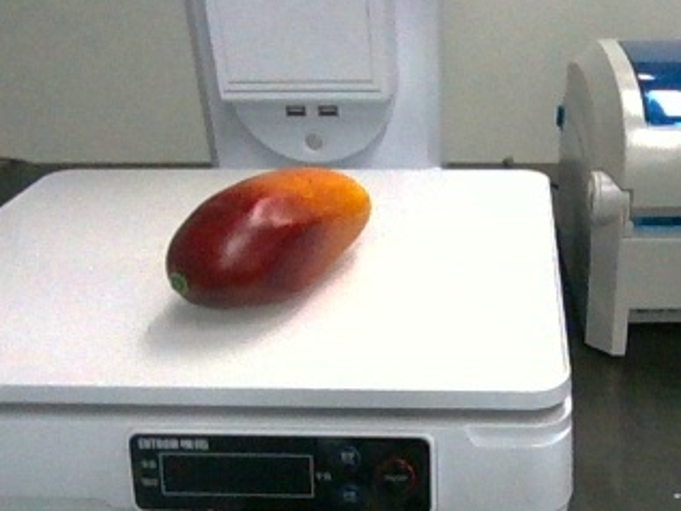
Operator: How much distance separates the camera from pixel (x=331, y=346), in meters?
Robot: Roughly 0.400 meters from the viewpoint.
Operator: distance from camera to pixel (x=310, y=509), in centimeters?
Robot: Maybe 37.7 centimeters.
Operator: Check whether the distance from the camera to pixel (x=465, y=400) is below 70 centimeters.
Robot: yes
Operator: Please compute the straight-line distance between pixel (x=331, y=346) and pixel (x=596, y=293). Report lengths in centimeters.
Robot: Approximately 21.0 centimeters.
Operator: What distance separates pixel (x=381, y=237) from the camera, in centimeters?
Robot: It's 51.4 centimeters away.
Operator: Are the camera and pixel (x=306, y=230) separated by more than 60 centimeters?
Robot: no
